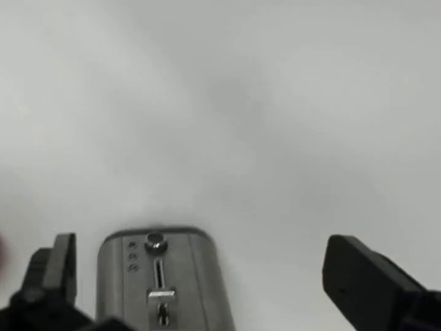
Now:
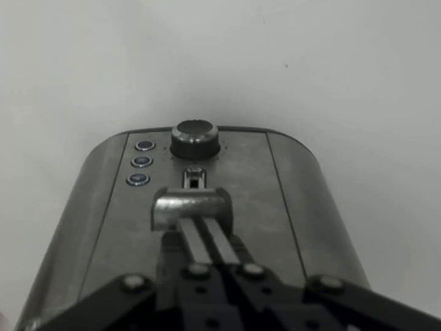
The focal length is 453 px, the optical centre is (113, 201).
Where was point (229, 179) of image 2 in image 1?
[173, 264]
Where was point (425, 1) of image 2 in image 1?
[256, 173]
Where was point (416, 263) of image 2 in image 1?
[271, 281]
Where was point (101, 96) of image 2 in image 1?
[107, 215]
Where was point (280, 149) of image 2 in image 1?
[198, 246]
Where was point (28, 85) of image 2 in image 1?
[67, 212]
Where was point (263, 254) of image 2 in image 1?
[191, 307]
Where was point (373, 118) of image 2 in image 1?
[241, 219]
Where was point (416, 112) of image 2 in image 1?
[259, 216]
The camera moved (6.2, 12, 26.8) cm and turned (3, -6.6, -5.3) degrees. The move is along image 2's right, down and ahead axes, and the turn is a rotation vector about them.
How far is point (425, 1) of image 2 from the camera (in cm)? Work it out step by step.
Match in image 1: (256, 173)
Lens distortion: small
Without the rotation = (256, 173) rotated by (-3, 6.6, 5.3) degrees = (317, 212)
Disparity in y = 212 - 1 = 211 px
Pixels from centre = 212 - 201 = 11 px
Depth = (focal length × move down - pixels from centre × move ahead) / disparity = (453 × 12 - 11 × 26.8) / 211 = (5436 - 294.8) / 211 = 5141.2 / 211 = 24.4 cm
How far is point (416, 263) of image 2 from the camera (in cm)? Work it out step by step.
Match in image 1: (271, 281)
Lens distortion: small
Without the rotation = (271, 281) rotated by (-3, 6.6, 5.3) degrees = (325, 328)
Disparity in x = 325 - 416 = -91 px
Pixels from centre = 325 - 113 = 212 px
Depth = (focal length × move right - pixels from centre × move ahead) / disparity = (453 × 6.2 - 212 × 26.8) / (-91) = (2808.6 - 5681.6) / (-91) = -2873 / (-91) = 31.6 cm
